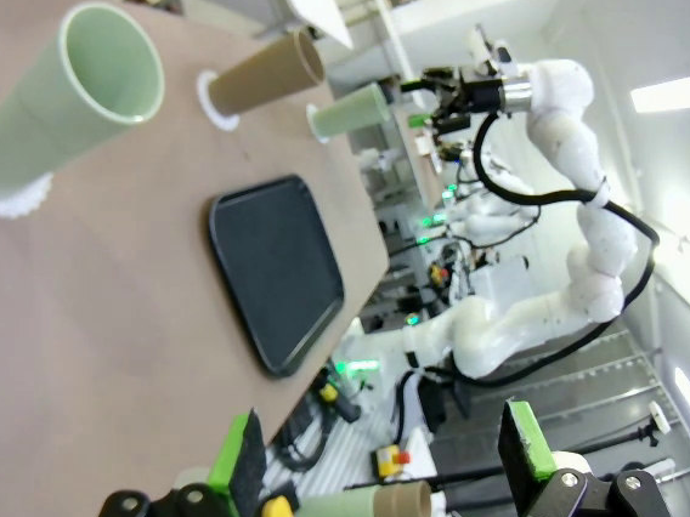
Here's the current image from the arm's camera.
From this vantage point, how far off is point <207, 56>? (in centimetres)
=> About 61.6cm.
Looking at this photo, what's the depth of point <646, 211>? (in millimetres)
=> Estimated at 3606mm.
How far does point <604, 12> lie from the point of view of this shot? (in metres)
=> Its depth is about 3.216m.
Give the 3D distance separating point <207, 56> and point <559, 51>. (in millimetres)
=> Roughly 5374mm in a straight line.
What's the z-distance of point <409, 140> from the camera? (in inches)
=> 91.9in.
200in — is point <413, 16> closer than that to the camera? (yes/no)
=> yes
